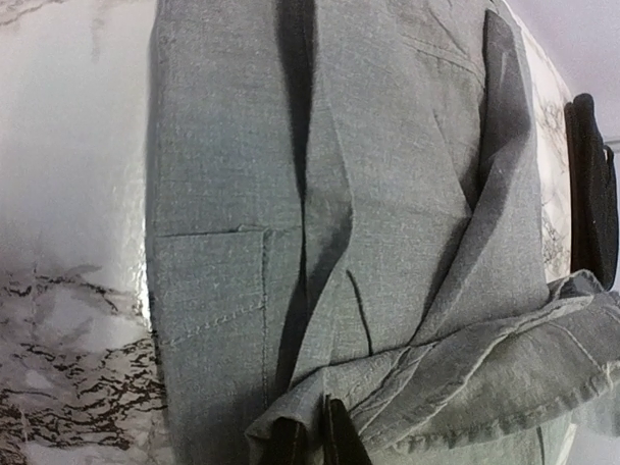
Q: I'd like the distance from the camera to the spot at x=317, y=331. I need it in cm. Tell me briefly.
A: The distance between the lens and the spot at x=317, y=331 is 11.2 centimeters.
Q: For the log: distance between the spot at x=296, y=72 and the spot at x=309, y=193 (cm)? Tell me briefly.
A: The spot at x=309, y=193 lies at a distance from the spot at x=296, y=72 of about 4.1 centimeters.
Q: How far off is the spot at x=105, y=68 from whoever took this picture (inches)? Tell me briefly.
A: In camera coordinates, the spot at x=105, y=68 has a depth of 3.1 inches.
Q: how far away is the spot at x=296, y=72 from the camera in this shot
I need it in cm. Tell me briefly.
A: Seen from the camera, the spot at x=296, y=72 lies at a depth of 10.8 centimeters.
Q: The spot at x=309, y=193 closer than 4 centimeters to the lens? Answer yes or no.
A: no
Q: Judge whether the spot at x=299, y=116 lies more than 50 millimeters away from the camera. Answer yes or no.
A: yes
